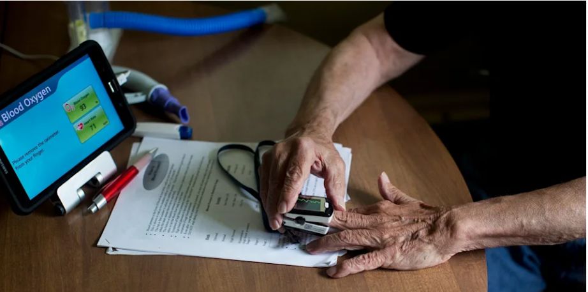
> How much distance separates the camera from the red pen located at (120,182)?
1083 mm.
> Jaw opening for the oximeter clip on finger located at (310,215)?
43 mm.
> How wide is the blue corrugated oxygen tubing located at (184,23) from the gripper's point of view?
23 mm.
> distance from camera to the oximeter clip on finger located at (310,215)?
1010 mm.
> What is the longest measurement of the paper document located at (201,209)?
275 mm.
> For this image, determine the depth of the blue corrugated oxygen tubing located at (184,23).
1320 mm.
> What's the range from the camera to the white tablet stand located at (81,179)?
1069 mm.
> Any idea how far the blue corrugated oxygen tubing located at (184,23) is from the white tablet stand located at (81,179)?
351 mm.
